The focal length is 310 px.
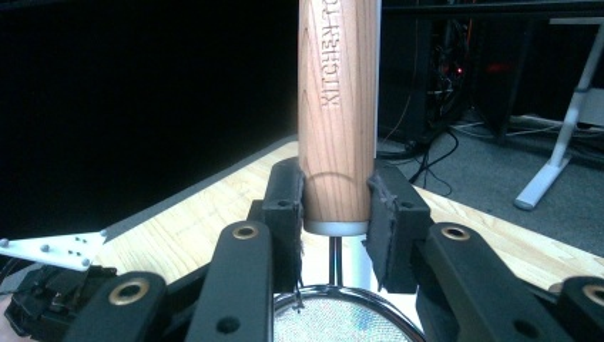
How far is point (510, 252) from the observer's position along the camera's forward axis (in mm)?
389

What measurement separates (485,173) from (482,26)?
0.806 m

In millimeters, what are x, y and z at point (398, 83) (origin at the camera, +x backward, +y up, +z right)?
(-1570, 443, 491)

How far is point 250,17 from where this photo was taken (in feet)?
3.499

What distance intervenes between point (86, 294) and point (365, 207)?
0.365 m

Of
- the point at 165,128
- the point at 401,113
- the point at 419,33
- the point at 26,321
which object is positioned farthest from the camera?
the point at 401,113

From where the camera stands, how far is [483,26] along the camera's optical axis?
1.622m

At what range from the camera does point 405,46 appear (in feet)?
4.780

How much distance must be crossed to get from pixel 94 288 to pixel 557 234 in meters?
1.366

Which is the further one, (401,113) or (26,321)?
(401,113)

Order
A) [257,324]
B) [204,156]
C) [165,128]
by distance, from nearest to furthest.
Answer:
[257,324] < [165,128] < [204,156]

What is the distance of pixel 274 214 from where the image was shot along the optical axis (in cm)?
7.4

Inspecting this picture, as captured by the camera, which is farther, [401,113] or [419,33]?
[401,113]

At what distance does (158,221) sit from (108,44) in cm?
57.6

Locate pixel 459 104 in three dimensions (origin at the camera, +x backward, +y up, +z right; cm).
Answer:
(-182.7, 39.0, 93.6)

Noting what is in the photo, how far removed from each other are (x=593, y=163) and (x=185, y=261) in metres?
1.762

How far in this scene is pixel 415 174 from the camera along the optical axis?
149.9 cm

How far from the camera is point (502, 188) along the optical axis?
133.2 cm

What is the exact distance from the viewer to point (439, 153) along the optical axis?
1.633 m

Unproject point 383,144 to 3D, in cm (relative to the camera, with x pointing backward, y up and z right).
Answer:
(-176.0, 14.7, 46.8)

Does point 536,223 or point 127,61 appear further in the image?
point 536,223

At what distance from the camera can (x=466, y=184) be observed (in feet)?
4.559

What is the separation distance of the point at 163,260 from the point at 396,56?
4.662 ft
